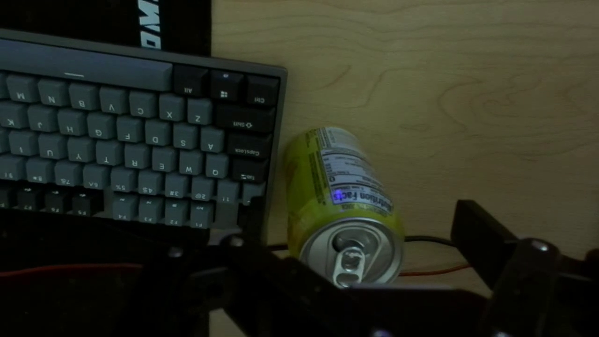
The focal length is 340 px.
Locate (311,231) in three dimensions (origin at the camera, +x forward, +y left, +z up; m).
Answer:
(0.179, -0.006, -0.032)

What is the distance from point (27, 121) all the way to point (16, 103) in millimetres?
13

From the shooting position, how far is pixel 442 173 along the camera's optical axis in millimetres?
300

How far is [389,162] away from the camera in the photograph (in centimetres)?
29.4

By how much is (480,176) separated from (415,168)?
0.059 metres

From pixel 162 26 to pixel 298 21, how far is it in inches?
3.84

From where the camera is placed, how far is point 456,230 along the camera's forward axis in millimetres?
159

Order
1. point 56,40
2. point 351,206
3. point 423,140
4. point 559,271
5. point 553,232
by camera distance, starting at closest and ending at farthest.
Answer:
point 559,271
point 351,206
point 56,40
point 423,140
point 553,232

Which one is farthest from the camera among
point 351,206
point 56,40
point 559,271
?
point 56,40

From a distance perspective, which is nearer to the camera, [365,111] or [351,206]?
[351,206]

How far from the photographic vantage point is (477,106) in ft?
0.900

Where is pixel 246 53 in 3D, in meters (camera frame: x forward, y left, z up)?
(0.256, 0.039, 0.087)

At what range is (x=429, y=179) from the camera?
302mm

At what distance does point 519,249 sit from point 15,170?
0.309 meters

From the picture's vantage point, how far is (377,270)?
18.9 cm

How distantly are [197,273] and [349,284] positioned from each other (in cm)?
10.3

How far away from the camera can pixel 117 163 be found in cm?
25.4

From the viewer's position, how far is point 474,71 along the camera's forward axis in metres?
0.263

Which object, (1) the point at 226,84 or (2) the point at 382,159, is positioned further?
(2) the point at 382,159

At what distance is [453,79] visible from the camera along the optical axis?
0.265 m

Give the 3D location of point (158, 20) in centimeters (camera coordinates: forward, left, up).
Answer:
(24.4, 10.0, 10.7)

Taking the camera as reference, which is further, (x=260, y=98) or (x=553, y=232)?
(x=553, y=232)

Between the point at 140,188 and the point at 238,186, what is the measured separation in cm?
7.3
